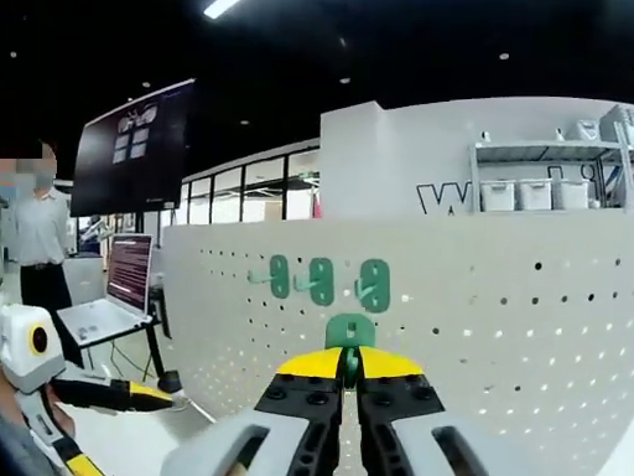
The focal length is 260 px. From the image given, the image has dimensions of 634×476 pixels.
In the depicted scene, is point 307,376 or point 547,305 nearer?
point 307,376

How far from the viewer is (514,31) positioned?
1174 millimetres

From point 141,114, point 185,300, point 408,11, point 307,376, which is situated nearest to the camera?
point 307,376

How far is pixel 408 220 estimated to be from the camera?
0.192m

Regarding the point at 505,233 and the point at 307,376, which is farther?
the point at 505,233

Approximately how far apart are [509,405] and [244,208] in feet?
15.382

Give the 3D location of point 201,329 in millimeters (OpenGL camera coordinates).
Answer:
(-184, -143, -367)

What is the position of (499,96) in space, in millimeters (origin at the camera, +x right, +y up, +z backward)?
(1933, 1530, -2005)

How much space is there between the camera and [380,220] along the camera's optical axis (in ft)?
0.671

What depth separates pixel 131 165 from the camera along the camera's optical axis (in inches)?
23.10

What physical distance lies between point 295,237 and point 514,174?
2.590 m

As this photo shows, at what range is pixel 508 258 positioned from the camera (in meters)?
0.150

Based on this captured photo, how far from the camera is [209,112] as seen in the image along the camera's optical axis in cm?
304.2

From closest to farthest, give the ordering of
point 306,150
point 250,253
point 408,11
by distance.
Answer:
point 250,253, point 408,11, point 306,150

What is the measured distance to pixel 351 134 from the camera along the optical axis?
2.765 metres

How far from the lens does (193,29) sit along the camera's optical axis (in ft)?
5.213

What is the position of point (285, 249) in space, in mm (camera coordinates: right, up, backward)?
(-32, -12, -261)

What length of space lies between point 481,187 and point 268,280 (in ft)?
6.540

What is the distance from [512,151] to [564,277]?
2233mm

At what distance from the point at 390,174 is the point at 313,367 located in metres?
2.774

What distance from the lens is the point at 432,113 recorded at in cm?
238.0

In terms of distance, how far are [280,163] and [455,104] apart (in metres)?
2.783

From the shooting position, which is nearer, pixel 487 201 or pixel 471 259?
pixel 471 259
